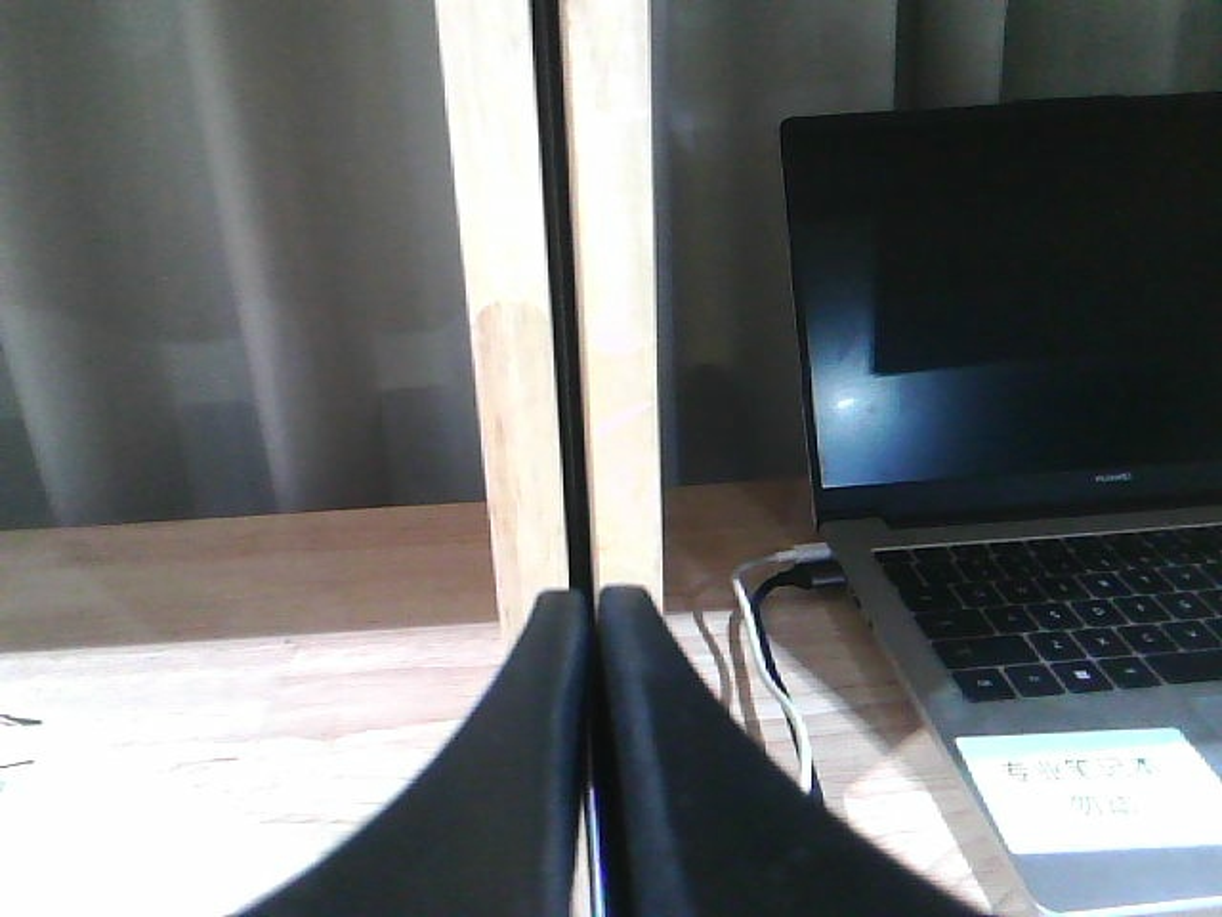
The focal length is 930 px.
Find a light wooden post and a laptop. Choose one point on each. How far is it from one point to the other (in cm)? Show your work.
Light wooden post: at (485, 33), depth ≈ 18.0 cm
Laptop: at (1007, 266), depth ≈ 47.4 cm
Difference in the image plane ≈ 23.2 cm
Depth difference = 47.4 − 18.0 = 29.4 cm
Straight-line distance = √(difference in the image plane² + depth difference²) = √(23.2² + 29.4²) = 37.5 cm
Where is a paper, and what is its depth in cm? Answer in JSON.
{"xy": [1117, 788], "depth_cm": 31.6}
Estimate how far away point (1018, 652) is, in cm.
38.0
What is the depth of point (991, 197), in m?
0.47
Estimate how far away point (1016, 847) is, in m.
0.30
